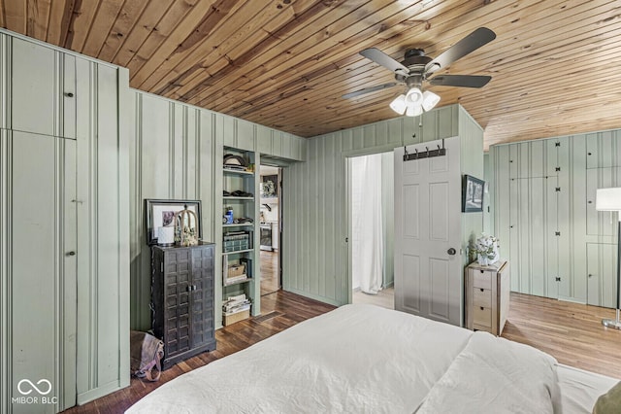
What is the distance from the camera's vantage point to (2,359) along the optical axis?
5.73ft

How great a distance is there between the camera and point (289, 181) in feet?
15.7

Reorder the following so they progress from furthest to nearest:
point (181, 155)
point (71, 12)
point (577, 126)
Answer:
point (577, 126) > point (181, 155) > point (71, 12)

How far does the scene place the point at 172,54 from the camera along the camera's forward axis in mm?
2102

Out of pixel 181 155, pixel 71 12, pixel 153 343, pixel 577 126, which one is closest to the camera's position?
pixel 71 12

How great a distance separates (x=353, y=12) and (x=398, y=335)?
1943mm

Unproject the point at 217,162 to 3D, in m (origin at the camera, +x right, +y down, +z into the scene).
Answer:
(-1.13, -0.54, 3.38)

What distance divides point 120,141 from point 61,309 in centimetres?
130

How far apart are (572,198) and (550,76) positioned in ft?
9.81

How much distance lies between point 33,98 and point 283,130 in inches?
108

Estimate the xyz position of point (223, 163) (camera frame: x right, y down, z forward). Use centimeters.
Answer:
(-109, -54, 350)

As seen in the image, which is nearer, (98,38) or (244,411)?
(244,411)

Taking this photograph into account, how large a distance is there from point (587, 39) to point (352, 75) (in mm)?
1581

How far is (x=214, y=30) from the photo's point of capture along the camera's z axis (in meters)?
1.80

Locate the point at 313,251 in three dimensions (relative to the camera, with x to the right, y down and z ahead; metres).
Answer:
(0.05, 0.71, 4.46)

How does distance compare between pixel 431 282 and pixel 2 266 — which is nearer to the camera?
pixel 2 266

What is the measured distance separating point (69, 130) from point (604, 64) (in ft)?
13.5

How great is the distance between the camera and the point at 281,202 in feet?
16.2

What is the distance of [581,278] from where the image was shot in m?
4.26

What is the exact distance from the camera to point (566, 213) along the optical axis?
14.4 feet

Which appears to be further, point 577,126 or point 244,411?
point 577,126

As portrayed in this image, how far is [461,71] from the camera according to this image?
232 cm

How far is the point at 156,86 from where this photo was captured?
2.67m
